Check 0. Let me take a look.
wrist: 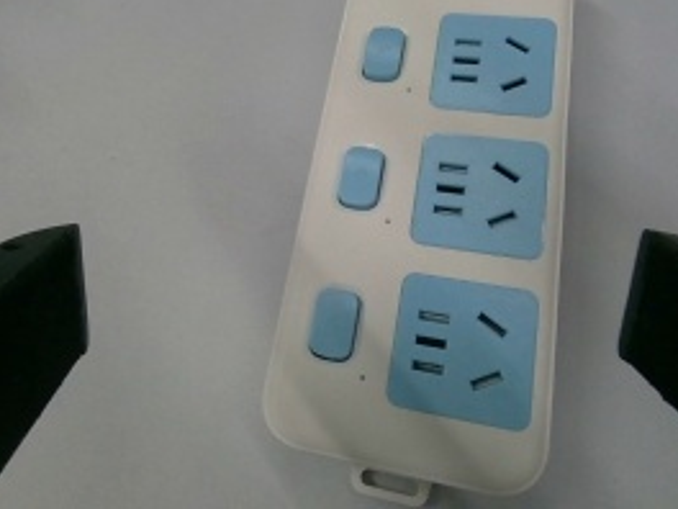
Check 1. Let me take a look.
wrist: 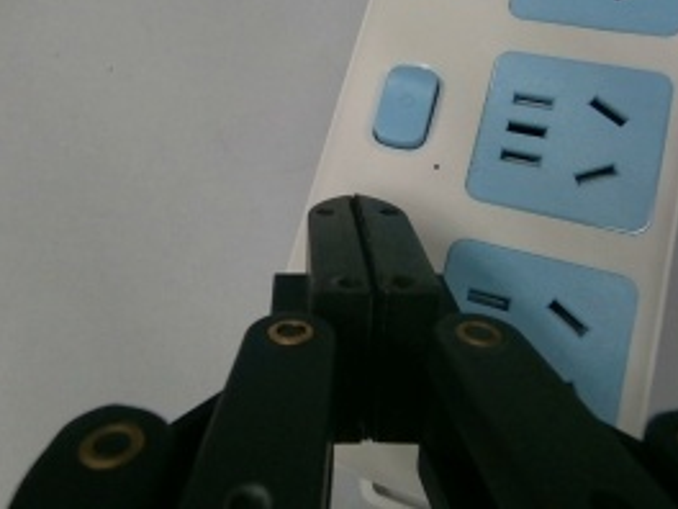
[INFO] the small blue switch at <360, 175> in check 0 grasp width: 1.2 centimetres.
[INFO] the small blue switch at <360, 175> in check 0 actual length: 1.8 centimetres.
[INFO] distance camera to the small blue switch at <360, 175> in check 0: 16.0 centimetres.
